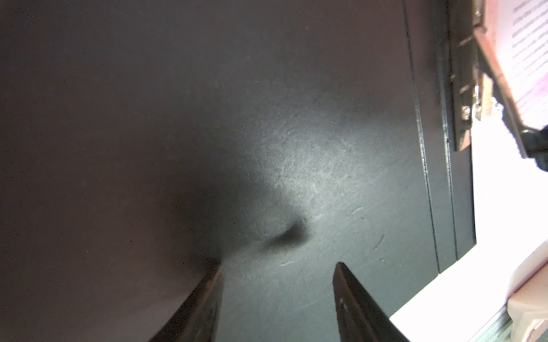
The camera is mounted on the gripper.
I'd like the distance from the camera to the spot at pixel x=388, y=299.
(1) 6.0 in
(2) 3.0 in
1
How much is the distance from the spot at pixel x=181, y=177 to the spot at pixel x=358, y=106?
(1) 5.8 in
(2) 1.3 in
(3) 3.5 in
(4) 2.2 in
3
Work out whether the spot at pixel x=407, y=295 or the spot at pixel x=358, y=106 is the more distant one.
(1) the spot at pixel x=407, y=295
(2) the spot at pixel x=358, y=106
1
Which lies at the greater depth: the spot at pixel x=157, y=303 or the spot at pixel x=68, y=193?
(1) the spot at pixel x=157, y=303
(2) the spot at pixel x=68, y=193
1
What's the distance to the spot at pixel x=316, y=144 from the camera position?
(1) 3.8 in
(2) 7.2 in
1
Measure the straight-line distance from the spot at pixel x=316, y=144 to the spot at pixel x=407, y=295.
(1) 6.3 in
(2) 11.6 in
1
